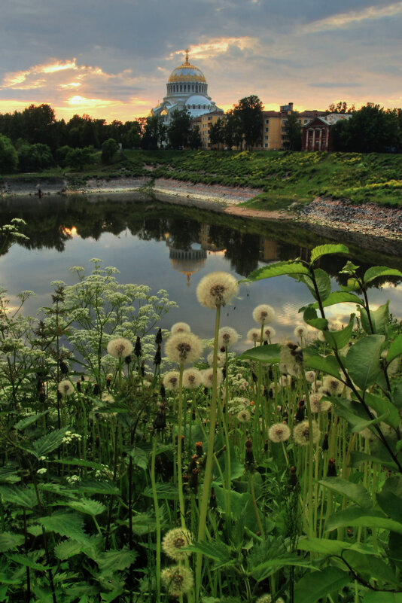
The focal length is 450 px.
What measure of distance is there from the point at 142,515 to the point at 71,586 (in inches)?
20.4

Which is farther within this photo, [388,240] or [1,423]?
[388,240]

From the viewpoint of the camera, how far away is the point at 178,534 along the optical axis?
1.85m

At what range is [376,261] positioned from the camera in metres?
24.7

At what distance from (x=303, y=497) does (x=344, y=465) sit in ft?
1.10

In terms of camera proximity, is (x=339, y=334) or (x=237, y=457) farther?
(x=237, y=457)

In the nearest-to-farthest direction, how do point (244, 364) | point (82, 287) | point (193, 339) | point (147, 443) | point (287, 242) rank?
point (193, 339)
point (147, 443)
point (82, 287)
point (244, 364)
point (287, 242)

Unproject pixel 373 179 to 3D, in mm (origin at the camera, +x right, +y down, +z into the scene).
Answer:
(17184, -12130, 44781)

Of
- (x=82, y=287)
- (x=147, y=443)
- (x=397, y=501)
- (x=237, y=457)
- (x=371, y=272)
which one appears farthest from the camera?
(x=82, y=287)

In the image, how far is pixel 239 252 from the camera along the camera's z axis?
90.8ft

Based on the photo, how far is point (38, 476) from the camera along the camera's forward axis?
10.4ft

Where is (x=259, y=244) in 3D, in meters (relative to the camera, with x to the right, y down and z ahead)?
(3.90, -3.82, 30.08)

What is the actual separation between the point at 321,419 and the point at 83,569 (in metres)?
1.88

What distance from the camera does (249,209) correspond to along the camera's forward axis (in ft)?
150

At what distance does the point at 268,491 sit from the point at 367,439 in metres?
1.86

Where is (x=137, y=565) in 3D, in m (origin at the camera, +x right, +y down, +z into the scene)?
(-0.38, 1.58, 2.70)

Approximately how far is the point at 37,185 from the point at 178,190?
21.6m

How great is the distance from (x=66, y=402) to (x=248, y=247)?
24746 mm

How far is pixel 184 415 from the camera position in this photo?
4004 mm

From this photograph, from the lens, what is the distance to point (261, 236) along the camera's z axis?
108 ft

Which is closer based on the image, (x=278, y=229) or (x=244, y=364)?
(x=244, y=364)

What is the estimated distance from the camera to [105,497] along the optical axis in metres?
3.38

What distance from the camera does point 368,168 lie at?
49562mm
